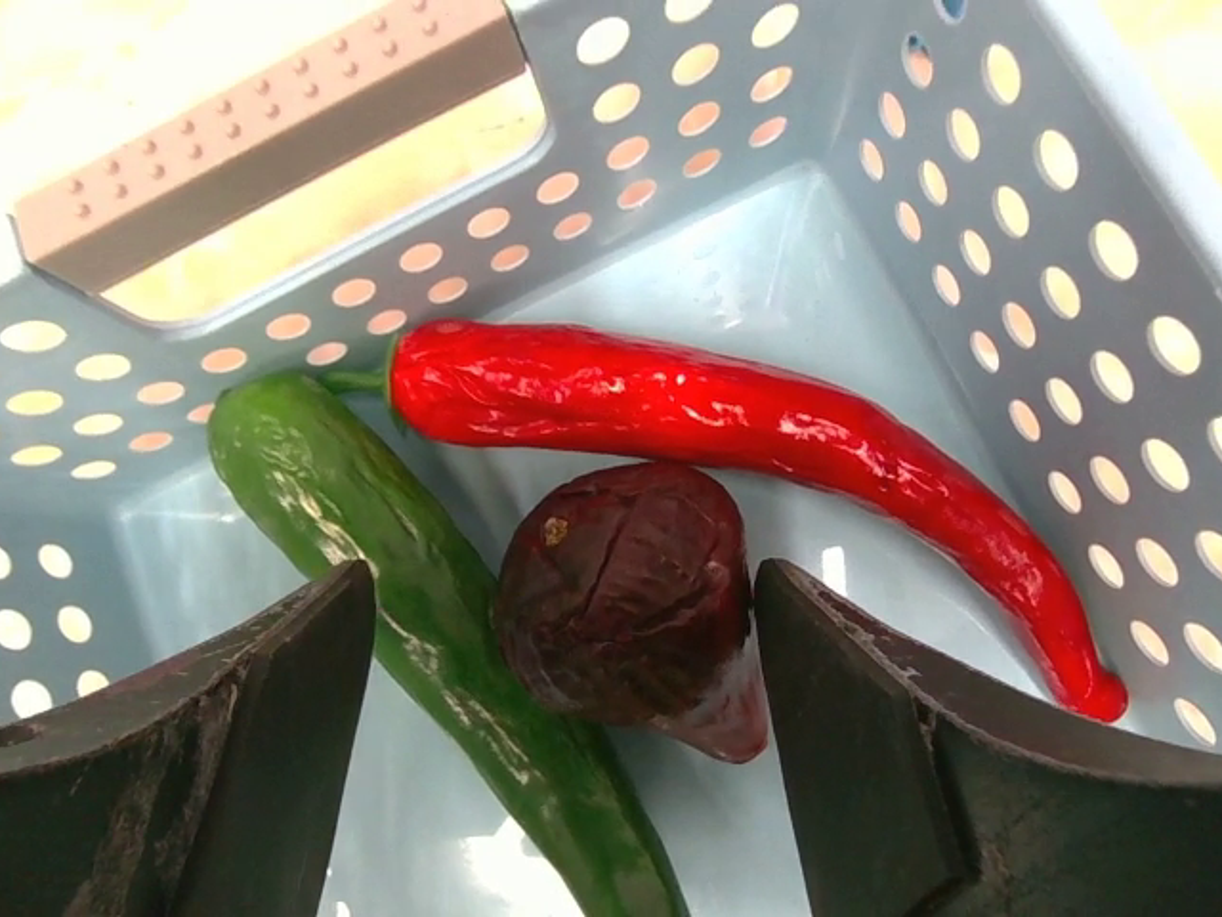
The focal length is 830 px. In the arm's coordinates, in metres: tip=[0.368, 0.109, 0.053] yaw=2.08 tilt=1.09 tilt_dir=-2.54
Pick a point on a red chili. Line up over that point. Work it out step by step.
Red chili: pixel (543, 386)
Going straight down, the gripper lands at: (564, 577)
Gap right in the picture ≈ -0.005 m
Gap up in the picture ≈ 0.036 m
Picture right, in the arm's axes = (cos(yaw), sin(yaw)) = (cos(2.08), sin(2.08)) = (-0.487, 0.873)
Picture up, in the arm's axes = (-sin(yaw), cos(yaw)) = (-0.873, -0.487)
Move = gap right * picture right + gap up * picture up = -0.005 * (-0.487, 0.873) + 0.036 * (-0.873, -0.487) = (-0.029, -0.022) m
New position = tip + move = (0.368, 0.109) + (-0.029, -0.022) = (0.339, 0.087) m
Distance to move = sqrt((-0.029)^2 + (-0.022)^2) = 0.036 m
Lined up before moving (within 0.02 m)? 0.036 >= 0.02, so no
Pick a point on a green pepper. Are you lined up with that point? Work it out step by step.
Green pepper: pixel (319, 482)
Going straight down, the gripper lands at: (564, 577)
Gap right in the picture ≈ -0.050 m
Gap up in the picture ≈ 0.019 m
Picture right, in the arm's axes = (cos(yaw), sin(yaw)) = (cos(2.08), sin(2.08)) = (-0.487, 0.873)
Picture up, in the arm's axes = (-sin(yaw), cos(yaw)) = (-0.873, -0.487)
Move = gap right * picture right + gap up * picture up = -0.050 * (-0.487, 0.873) + 0.019 * (-0.873, -0.487) = (0.008, -0.053) m
New position = tip + move = (0.368, 0.109) + (0.008, -0.053) = (0.376, 0.056) m
Distance to move = sqrt(0.008^2 + (-0.053)^2) = 0.054 m
Lined up (within 0.02 m)? 0.054 >= 0.02, so no
